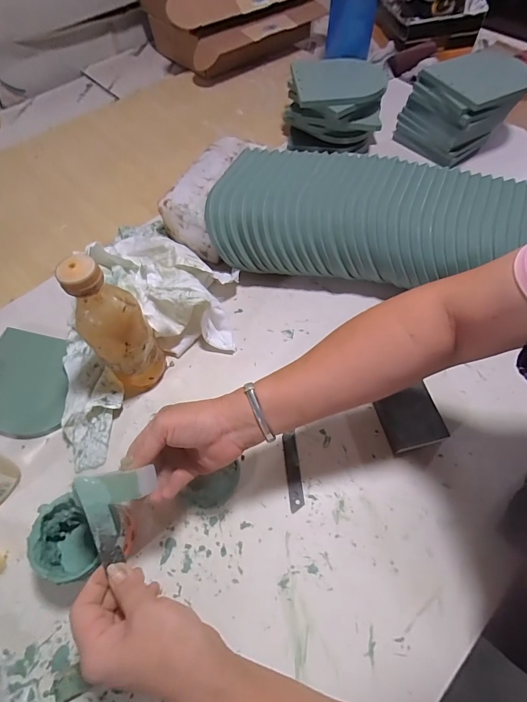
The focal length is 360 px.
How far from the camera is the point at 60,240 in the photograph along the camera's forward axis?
0.684m

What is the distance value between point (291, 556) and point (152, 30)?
138.6cm

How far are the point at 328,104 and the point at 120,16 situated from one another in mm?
798

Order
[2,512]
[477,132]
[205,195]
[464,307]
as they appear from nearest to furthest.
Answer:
[464,307] < [2,512] < [205,195] < [477,132]

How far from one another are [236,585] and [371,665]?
0.497 ft

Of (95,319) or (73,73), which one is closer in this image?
(95,319)

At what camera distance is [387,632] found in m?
0.367

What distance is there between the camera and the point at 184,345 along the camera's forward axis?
0.523m

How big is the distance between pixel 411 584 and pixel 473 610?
6.2 cm

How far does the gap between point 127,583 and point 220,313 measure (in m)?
0.337

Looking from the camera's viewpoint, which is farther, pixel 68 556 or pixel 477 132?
pixel 477 132

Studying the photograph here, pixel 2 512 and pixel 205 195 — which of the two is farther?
pixel 205 195

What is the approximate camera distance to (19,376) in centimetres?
51.5

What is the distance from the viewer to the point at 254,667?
27.6 centimetres

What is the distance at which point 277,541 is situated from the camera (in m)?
0.411

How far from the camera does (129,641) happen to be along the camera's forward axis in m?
0.252

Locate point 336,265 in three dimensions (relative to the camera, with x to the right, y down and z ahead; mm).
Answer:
(111, -130, 544)

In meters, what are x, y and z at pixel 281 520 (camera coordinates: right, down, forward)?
(0.021, 0.200, 0.420)

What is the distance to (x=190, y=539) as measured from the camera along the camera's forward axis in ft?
1.355

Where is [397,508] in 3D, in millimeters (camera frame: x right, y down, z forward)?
(159, 187, 423)

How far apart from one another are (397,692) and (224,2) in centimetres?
133.3

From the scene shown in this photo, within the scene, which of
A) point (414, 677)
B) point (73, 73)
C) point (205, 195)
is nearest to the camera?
point (414, 677)

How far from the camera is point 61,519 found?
379mm
